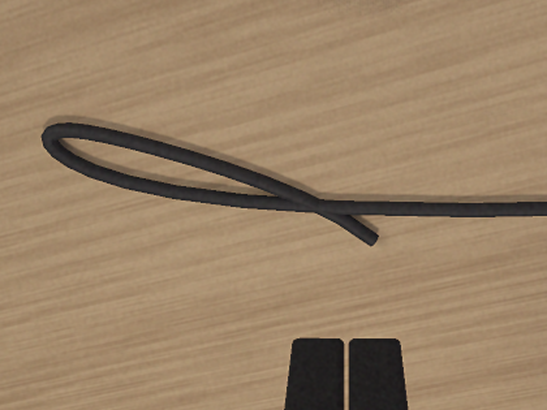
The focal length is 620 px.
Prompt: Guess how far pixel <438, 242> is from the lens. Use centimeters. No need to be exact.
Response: Pixel <438, 242> sits about 27 centimeters away.

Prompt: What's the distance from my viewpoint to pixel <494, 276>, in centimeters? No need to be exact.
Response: Maybe 27 centimeters.

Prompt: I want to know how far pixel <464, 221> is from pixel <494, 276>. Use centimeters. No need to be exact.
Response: Approximately 3 centimeters.

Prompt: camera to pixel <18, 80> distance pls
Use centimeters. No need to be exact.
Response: 26 centimeters.

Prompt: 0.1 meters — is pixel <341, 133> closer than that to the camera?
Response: no

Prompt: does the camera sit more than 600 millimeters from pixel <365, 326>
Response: no

